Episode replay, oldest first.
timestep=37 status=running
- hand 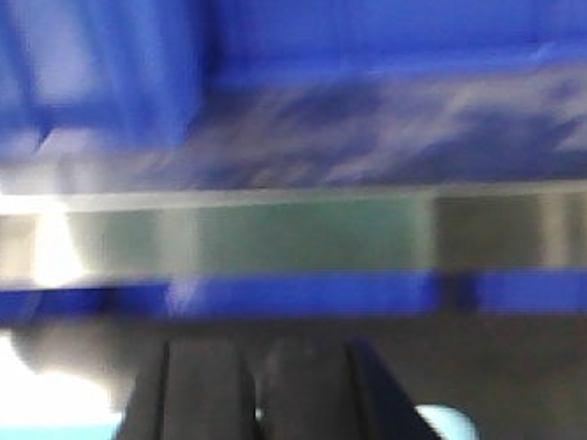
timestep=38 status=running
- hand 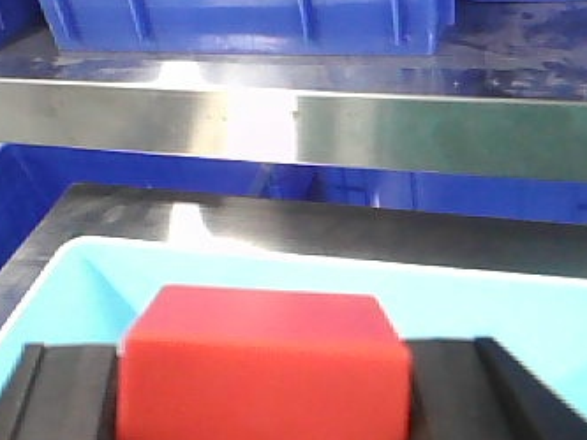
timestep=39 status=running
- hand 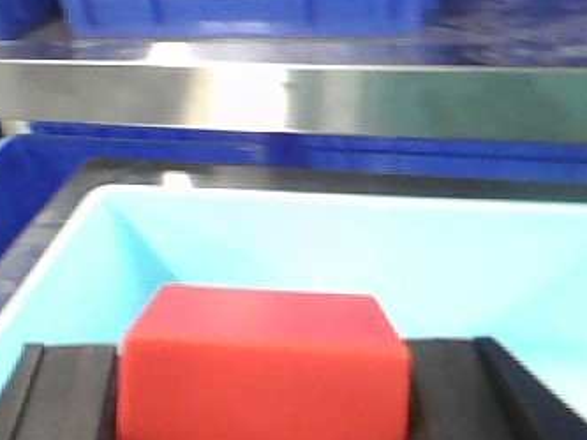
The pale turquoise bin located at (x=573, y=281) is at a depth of 48 centimetres.
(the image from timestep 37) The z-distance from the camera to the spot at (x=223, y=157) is 54 centimetres.
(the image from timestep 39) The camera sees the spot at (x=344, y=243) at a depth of 51 centimetres.
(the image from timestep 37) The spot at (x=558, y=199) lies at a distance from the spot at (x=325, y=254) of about 13 centimetres.
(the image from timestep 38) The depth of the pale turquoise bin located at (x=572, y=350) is 42 centimetres.
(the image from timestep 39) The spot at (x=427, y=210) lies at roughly 48 centimetres from the camera.
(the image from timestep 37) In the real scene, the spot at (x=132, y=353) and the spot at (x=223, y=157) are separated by 14 centimetres, point to point.
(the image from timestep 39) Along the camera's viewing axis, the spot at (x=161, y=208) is 54 centimetres out.
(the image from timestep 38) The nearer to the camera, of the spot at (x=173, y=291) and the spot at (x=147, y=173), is the spot at (x=173, y=291).
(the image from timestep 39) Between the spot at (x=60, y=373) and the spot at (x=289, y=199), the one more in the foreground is the spot at (x=60, y=373).
